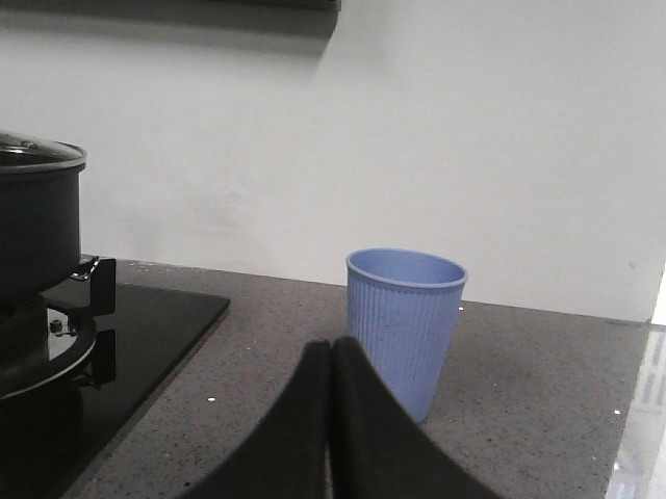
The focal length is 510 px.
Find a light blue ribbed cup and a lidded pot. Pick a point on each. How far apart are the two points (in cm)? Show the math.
Light blue ribbed cup: pixel (405, 326), depth ≈ 31.3 cm
Lidded pot: pixel (36, 213), depth ≈ 32.6 cm
Offset in the image plane ≈ 24.3 cm
Depth offset = 32.6 - 31.3 = 1.3 cm
Straight-line distance = √(offset in the image plane² + depth offset²) = √(24.3² + 1.3²) = 24.3 cm
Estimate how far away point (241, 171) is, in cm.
59.7
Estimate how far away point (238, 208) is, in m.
0.606
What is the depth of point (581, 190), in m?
0.564
